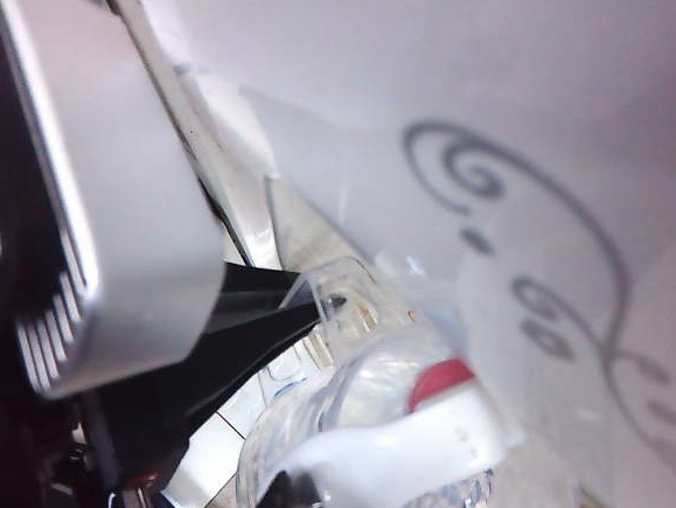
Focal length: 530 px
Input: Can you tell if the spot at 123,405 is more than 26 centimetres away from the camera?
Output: nope
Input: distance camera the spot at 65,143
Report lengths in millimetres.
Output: 60 millimetres
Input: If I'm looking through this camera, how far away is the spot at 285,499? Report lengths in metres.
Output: 0.083 metres
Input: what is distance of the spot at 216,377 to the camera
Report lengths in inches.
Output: 5.7 inches
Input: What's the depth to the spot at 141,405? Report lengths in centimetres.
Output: 12.8 centimetres
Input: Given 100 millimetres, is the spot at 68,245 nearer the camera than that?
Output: yep
